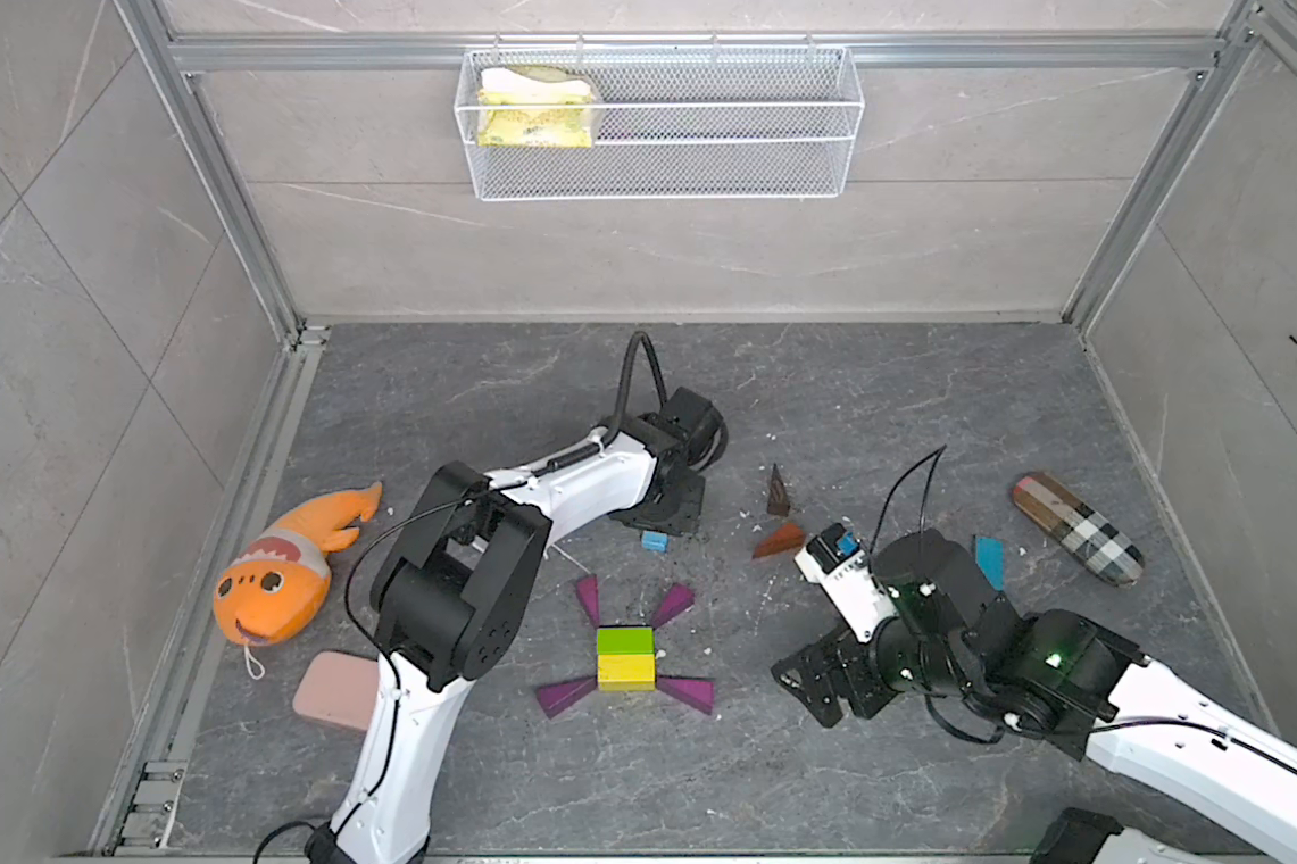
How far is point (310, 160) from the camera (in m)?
1.06
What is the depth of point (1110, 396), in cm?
120.8
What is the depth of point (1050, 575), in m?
0.97
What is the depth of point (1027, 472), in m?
1.06
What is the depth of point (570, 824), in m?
0.80
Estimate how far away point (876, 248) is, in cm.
116.9
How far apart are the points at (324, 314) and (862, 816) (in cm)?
98.4
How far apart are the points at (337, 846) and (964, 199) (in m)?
1.02
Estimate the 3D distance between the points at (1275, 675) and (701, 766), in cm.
65.1
